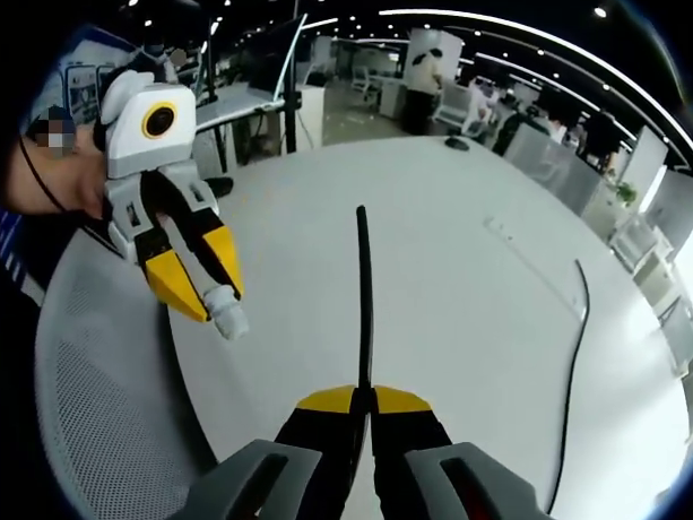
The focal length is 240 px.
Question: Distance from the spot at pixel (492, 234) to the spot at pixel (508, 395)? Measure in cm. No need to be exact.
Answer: Roughly 32 cm

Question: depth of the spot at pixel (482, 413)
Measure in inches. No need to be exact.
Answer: Roughly 8 in

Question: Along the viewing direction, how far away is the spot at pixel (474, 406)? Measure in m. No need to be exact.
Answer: Roughly 0.20 m

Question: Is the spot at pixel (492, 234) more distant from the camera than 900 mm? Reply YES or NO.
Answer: NO

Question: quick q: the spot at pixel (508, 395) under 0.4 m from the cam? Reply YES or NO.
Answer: YES

